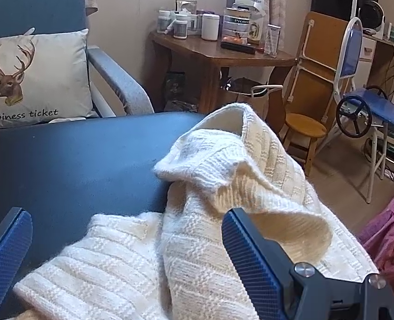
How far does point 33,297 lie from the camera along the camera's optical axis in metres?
0.176

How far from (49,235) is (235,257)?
25.5cm

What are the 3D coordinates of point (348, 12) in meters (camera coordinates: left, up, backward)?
(-1.272, 1.069, -1.800)

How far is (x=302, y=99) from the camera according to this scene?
199.2 centimetres

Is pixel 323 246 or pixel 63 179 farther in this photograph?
pixel 63 179

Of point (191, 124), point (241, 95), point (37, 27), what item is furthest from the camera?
point (241, 95)

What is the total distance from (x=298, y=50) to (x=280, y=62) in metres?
0.988

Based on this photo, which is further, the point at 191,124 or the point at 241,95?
the point at 241,95

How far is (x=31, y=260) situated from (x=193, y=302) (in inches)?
7.01

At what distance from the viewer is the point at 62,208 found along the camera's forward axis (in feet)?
1.061

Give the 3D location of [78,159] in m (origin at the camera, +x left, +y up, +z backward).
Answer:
(0.181, -0.001, -0.411)

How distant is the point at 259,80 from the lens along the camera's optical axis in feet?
4.455

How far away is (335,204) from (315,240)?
1207 mm

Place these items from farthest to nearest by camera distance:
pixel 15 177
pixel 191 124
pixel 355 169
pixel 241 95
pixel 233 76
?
1. pixel 355 169
2. pixel 233 76
3. pixel 241 95
4. pixel 191 124
5. pixel 15 177

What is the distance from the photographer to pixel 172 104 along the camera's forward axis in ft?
4.316

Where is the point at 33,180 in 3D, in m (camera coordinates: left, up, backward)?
(0.226, -0.033, -0.352)

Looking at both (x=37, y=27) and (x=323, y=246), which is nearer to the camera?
(x=323, y=246)

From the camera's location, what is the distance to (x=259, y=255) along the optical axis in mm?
93

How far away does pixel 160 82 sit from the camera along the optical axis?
4.573 feet

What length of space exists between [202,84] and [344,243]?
0.862 metres

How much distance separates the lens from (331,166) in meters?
1.558

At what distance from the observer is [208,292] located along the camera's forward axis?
0.642 feet

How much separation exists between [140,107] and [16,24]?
0.572m
